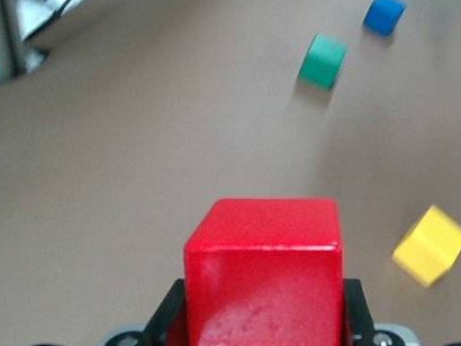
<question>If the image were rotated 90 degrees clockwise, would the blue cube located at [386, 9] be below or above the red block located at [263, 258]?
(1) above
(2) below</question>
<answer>(2)</answer>
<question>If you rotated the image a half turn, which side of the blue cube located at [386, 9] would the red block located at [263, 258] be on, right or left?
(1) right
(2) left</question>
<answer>(1)</answer>
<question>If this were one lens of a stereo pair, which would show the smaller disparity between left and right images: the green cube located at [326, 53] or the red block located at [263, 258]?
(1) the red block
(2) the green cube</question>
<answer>(2)</answer>
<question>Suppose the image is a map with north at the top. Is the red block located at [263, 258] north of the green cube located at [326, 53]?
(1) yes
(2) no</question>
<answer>(2)</answer>
